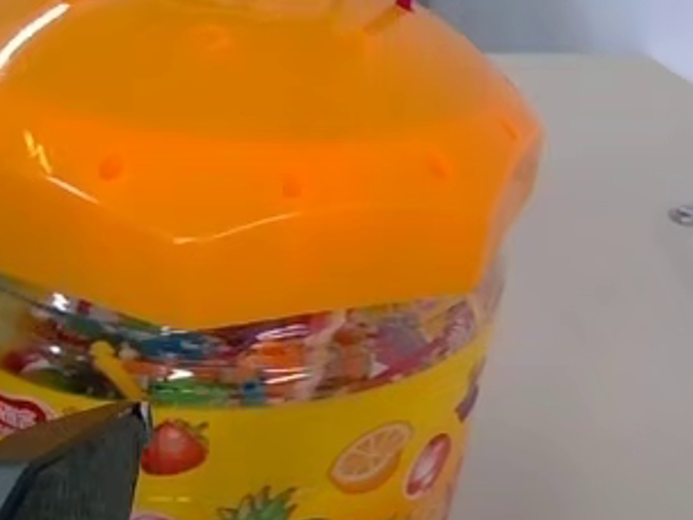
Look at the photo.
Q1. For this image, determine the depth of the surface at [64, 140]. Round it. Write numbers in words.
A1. fourteen centimetres

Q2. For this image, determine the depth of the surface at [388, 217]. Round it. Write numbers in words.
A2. fifteen centimetres

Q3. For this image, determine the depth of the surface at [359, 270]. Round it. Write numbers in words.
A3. fifteen centimetres

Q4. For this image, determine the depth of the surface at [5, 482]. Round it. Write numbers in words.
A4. seven centimetres

